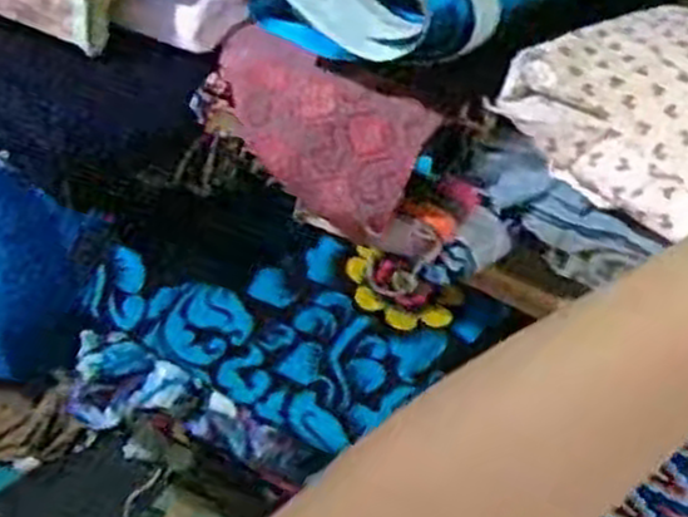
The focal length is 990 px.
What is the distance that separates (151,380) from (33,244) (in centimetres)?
29.7

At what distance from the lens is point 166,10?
659 mm

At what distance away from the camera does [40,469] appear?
43.74 inches

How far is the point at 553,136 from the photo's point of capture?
45.8cm

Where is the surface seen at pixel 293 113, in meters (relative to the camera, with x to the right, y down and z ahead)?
(-0.026, -0.081, 0.560)

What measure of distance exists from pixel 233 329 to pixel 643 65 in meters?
0.351

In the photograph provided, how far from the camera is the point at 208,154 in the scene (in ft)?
2.229

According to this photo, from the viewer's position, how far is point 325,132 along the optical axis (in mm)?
553

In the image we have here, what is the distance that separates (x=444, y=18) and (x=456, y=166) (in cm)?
9.0

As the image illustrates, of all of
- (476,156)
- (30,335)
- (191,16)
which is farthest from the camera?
(30,335)

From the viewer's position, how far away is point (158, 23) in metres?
0.667

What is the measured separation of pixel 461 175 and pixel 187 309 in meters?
0.247

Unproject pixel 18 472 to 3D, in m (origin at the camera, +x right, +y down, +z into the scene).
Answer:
(-0.342, 0.227, 1.106)

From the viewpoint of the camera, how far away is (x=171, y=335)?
0.685 m

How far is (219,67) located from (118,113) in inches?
5.58

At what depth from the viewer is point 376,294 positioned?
68.9 centimetres

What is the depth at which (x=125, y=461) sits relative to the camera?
3.686 feet

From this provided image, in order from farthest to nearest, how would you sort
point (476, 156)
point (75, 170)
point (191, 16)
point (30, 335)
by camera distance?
point (30, 335) > point (75, 170) > point (191, 16) > point (476, 156)

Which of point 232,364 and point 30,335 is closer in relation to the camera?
point 232,364

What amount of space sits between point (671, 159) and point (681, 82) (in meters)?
0.038

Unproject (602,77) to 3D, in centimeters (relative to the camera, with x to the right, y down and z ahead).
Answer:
(11.7, -8.2, 44.0)
